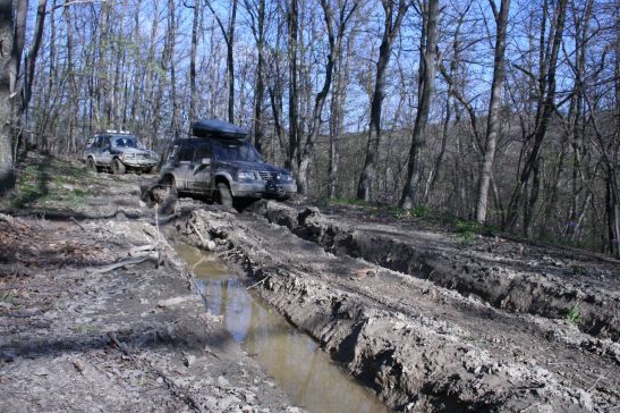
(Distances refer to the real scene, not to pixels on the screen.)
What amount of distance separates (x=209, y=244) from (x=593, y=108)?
32.3 ft

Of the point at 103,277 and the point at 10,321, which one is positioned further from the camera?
the point at 103,277

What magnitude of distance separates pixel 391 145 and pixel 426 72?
24883mm

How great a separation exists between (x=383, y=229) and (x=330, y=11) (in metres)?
12.3

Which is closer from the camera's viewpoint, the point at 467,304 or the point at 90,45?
the point at 467,304

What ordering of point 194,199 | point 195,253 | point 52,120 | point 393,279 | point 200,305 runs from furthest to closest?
point 52,120, point 194,199, point 195,253, point 393,279, point 200,305

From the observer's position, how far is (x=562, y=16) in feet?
44.8

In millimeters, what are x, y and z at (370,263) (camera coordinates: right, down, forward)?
(1010, 961, 8307)

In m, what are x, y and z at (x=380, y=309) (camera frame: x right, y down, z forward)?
(0.85, 1.23, 5.95)

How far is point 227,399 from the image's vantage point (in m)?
3.71

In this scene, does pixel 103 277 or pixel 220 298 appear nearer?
pixel 103 277

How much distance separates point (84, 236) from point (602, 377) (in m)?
7.13

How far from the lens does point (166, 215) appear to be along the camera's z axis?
13035mm

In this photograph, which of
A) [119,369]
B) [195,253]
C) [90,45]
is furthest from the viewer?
[90,45]

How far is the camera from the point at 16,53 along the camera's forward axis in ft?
39.2

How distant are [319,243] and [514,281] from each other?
4594mm

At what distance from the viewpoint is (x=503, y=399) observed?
3878 mm

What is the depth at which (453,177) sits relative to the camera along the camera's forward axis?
3818 cm

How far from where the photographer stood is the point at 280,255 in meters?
9.05

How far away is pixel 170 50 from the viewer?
32.8m

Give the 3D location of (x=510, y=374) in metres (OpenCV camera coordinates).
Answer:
(1.68, 1.41, 4.13)

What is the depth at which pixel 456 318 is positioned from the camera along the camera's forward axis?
6.03 m

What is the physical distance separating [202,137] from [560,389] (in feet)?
38.5
